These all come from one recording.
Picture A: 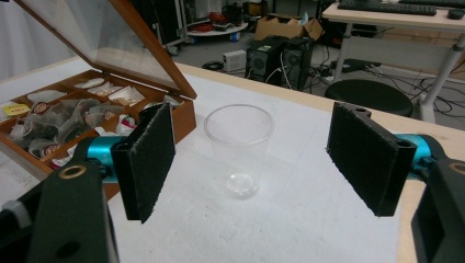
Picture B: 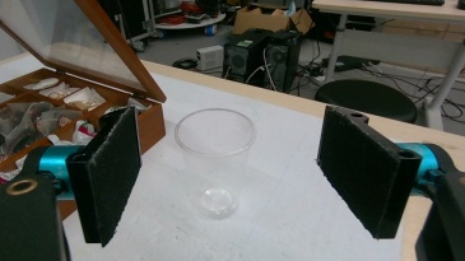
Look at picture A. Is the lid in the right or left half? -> left
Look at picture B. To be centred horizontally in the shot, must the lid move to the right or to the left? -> right
